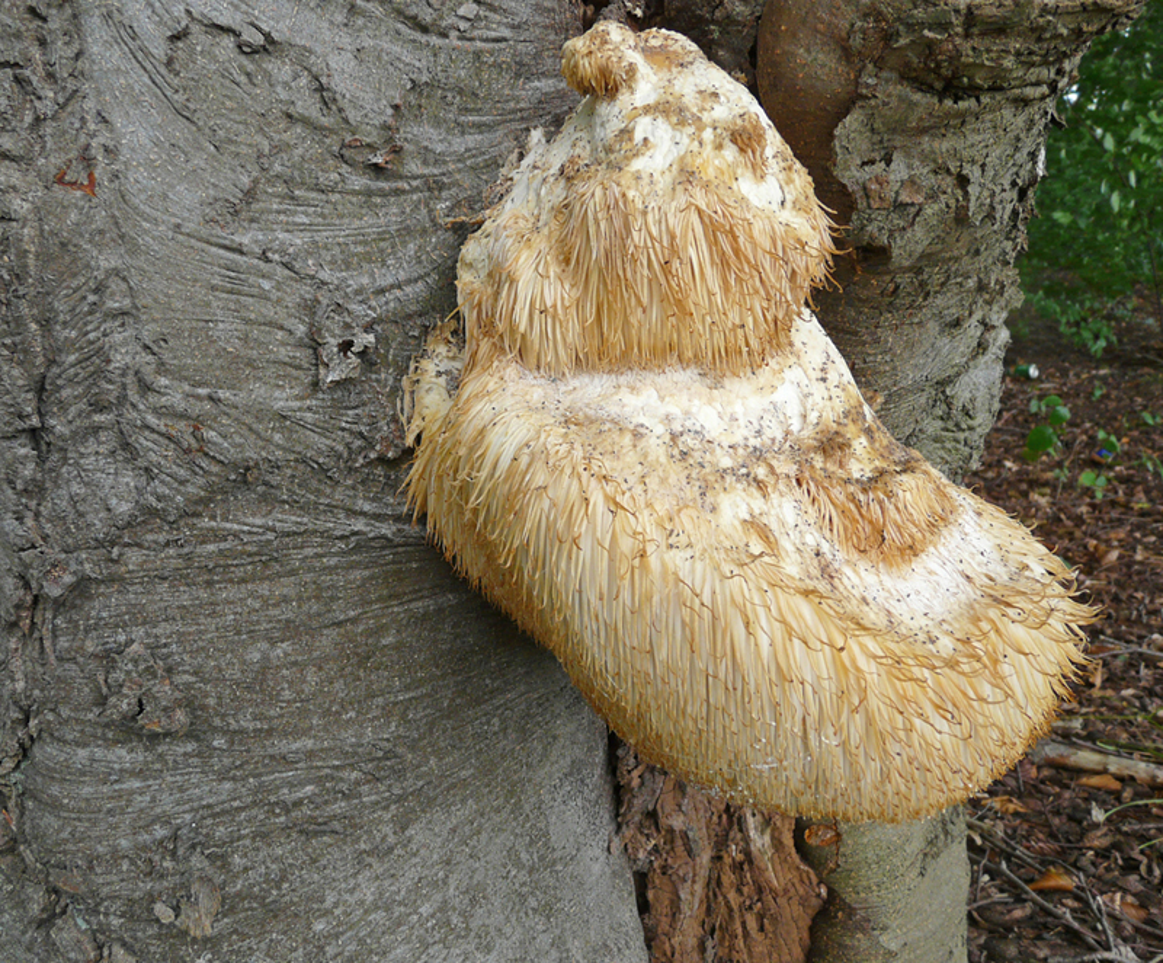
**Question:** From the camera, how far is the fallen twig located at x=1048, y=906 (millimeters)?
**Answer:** Somewhere near 1383mm.

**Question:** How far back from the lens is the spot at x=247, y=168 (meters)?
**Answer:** About 0.738m.

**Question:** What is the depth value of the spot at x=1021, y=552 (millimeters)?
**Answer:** 784mm from the camera.

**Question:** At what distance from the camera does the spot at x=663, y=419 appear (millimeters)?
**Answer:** Its depth is about 731mm.

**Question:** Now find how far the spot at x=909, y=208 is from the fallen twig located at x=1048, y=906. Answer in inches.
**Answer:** Somewhere around 37.5in.

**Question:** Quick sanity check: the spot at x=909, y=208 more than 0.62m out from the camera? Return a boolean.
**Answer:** true

